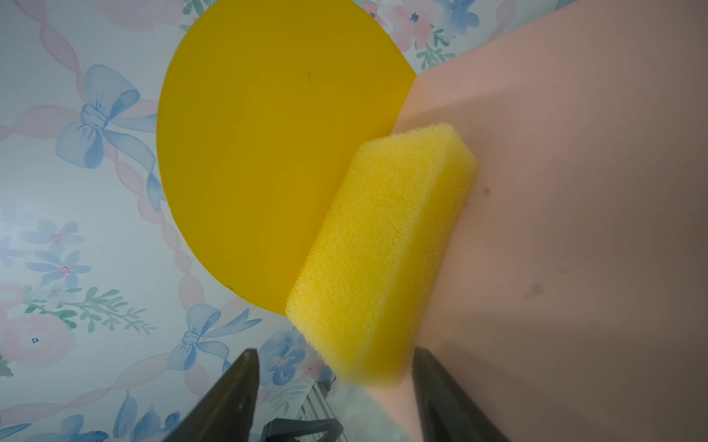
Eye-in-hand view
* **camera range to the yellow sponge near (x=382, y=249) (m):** 0.11
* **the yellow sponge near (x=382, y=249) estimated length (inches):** 5
